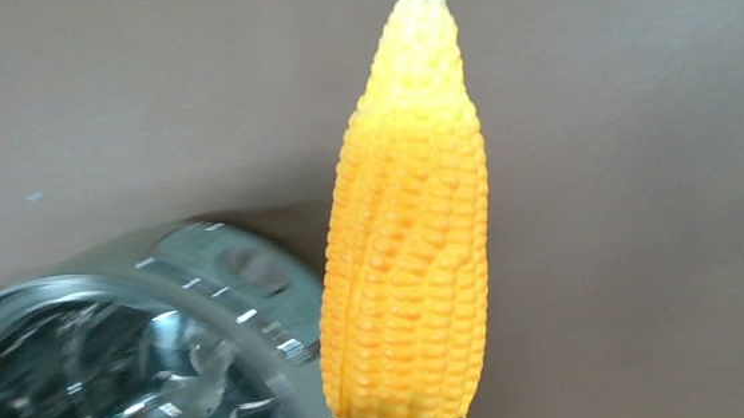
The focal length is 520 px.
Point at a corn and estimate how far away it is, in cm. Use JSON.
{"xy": [406, 279], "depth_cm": 13.1}
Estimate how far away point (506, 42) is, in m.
0.341
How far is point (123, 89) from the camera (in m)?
0.371
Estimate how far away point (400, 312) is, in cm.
13.1
